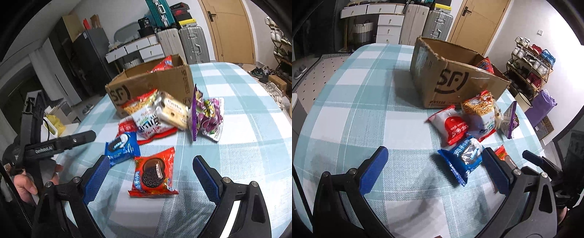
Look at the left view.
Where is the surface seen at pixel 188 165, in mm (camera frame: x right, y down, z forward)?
(56, 58, 153)

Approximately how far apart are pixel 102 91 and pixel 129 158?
217.5cm

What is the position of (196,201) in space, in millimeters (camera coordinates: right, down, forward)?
(58, 95, 111)

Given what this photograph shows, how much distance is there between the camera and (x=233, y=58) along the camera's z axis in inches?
53.74

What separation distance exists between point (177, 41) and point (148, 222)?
170.2cm

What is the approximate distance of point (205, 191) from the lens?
0.248ft

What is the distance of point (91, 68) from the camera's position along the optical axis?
65.37 inches

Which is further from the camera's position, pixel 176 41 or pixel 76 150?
pixel 176 41

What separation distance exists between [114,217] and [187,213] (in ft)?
0.357

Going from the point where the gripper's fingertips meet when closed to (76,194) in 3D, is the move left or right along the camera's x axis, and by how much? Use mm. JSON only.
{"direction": "left", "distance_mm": 51}

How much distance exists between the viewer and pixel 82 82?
1954 millimetres

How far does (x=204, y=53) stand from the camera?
1.164 meters

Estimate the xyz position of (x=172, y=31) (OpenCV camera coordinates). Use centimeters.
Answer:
(27.8, -126.8, 107.7)

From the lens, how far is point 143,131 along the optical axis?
0.659 feet

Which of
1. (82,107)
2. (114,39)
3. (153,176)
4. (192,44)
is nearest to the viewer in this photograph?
(153,176)

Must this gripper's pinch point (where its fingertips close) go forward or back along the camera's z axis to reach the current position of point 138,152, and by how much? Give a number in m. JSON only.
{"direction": "forward", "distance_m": 0.066}

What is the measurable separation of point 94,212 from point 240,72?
608 millimetres

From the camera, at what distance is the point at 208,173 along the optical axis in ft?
0.252

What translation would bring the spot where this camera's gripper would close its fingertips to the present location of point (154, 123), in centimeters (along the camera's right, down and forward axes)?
(0.5, -4.1, 6.3)

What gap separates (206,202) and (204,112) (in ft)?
0.422

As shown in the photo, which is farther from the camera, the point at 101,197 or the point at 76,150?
the point at 76,150

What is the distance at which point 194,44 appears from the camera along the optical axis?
1.116 metres

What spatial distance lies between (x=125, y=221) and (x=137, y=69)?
394mm

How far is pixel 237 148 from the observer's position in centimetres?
13.7

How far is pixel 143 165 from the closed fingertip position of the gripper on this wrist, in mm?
26

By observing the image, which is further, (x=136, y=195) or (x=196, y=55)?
(x=196, y=55)

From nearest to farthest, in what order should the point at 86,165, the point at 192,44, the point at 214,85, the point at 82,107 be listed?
1. the point at 86,165
2. the point at 214,85
3. the point at 192,44
4. the point at 82,107
